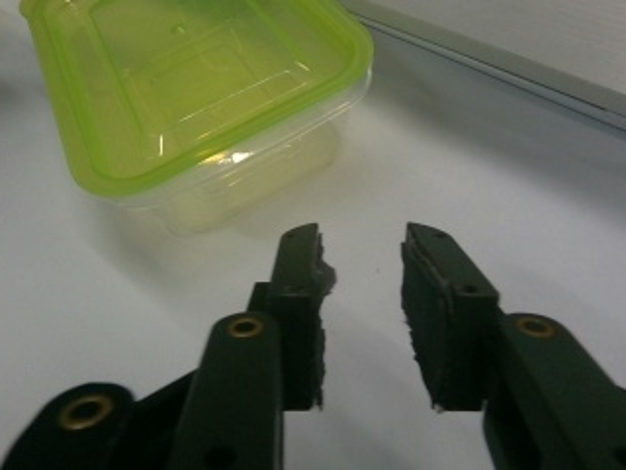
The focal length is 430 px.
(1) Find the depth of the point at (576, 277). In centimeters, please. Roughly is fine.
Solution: It's 14 centimeters away.
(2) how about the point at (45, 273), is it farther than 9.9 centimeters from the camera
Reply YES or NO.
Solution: YES.
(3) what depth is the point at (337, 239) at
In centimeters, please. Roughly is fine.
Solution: I'd estimate 17 centimeters.
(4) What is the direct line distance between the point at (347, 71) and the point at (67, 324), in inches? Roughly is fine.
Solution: It comes to 6 inches.
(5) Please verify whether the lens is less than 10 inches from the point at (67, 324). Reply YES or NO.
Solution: YES.
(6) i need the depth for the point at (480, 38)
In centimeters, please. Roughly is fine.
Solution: It's about 19 centimeters away.
